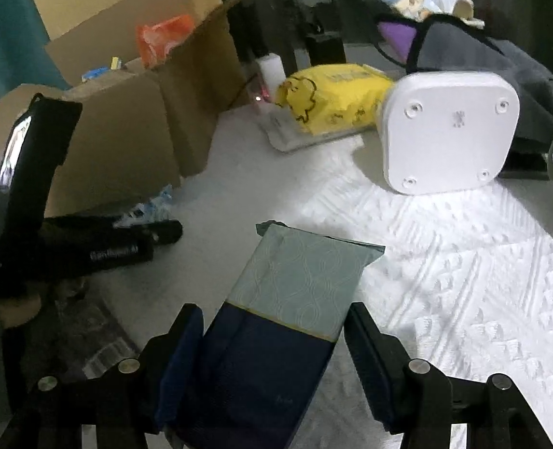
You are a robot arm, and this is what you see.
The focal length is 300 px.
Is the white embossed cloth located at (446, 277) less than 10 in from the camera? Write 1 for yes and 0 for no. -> 1
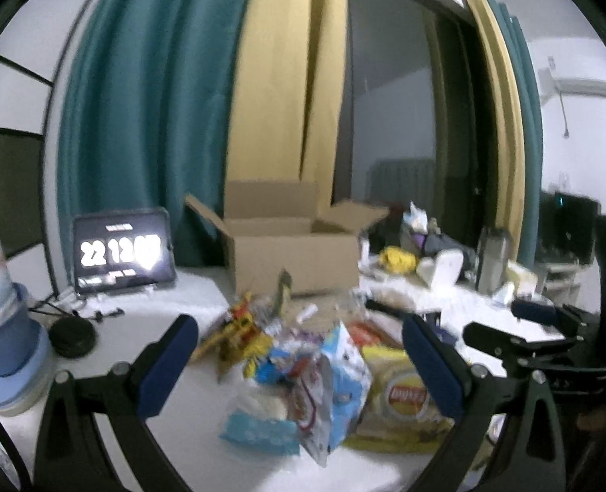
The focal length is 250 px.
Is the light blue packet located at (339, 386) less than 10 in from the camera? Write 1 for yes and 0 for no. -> 1
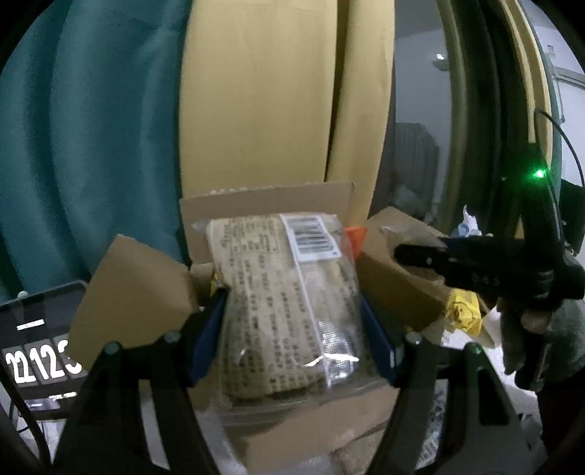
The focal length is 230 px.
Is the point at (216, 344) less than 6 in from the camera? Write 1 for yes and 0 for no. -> 1
